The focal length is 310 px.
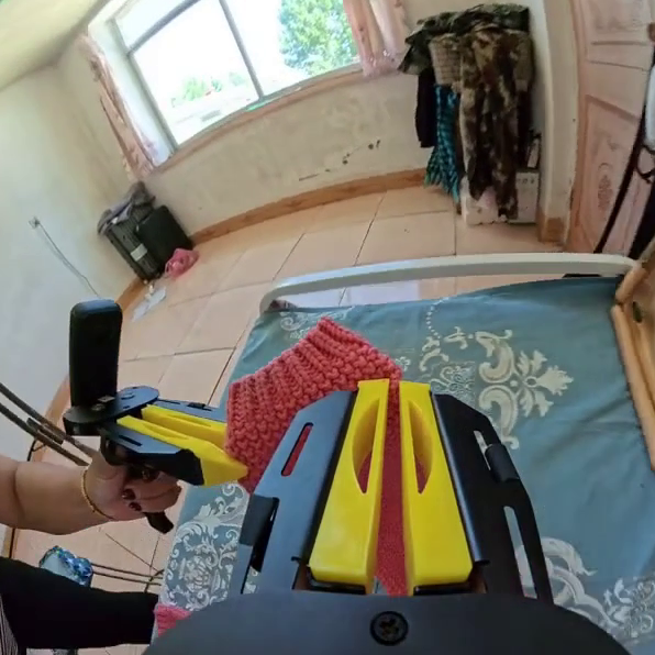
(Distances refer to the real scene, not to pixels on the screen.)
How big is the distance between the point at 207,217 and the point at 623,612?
391.8 centimetres

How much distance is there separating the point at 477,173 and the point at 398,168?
104.8 cm

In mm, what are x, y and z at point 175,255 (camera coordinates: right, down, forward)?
(-1601, -791, 3088)

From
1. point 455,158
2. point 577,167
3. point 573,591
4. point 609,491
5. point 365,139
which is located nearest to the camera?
point 573,591

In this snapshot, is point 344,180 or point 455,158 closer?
point 455,158

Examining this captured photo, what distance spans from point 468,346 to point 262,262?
6.855ft

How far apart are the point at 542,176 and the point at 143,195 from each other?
3.819m

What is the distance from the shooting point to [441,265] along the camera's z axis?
550 mm

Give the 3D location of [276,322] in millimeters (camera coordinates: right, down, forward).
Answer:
(-126, -14, 760)

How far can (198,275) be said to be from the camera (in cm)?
283.0

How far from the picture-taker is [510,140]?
1204 mm

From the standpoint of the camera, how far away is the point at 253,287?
2141mm

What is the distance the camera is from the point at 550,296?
495 millimetres

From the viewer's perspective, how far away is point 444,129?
4.787ft

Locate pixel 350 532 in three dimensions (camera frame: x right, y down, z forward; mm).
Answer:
(3, 46, 59)

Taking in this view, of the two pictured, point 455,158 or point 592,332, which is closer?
point 592,332

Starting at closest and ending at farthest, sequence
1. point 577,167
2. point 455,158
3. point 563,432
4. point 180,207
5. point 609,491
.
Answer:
point 609,491
point 563,432
point 577,167
point 455,158
point 180,207

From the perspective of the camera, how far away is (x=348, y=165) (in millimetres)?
2430

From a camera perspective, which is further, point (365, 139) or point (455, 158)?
point (365, 139)

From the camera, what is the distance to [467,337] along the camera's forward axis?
52.4 centimetres

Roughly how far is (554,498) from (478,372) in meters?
0.240

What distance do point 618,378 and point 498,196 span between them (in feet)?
4.470

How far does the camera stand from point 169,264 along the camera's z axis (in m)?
3.067
